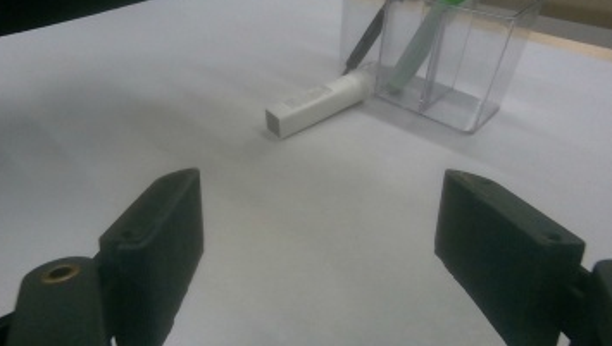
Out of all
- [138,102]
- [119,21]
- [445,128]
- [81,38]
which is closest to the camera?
[445,128]

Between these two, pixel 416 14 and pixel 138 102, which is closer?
pixel 416 14

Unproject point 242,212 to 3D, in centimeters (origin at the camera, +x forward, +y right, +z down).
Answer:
(22.0, -3.8, 2.3)

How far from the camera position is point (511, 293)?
0.077m

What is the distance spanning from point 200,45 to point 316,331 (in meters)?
0.335

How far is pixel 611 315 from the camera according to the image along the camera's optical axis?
5.9cm

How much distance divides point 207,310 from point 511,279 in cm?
13.6

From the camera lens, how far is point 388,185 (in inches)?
9.47

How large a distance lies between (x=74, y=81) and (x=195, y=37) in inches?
5.53

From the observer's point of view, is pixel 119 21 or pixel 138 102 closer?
pixel 138 102

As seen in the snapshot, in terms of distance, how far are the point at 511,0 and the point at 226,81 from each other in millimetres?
232

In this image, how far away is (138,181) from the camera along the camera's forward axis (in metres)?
0.238

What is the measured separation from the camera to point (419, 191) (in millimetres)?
236

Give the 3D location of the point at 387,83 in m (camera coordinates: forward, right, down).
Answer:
(0.306, 0.065, -0.073)

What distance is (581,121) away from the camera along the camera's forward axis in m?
0.298

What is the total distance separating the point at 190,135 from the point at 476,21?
0.208 m

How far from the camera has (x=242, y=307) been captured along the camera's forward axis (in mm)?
175

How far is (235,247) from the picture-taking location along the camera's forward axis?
201 millimetres

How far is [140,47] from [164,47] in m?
0.027

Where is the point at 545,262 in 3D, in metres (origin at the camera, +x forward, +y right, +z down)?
(0.069, 0.043, 0.016)

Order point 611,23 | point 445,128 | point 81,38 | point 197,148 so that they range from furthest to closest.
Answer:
1. point 611,23
2. point 81,38
3. point 445,128
4. point 197,148

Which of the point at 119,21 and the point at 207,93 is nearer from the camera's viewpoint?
the point at 207,93

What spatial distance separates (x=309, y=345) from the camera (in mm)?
163
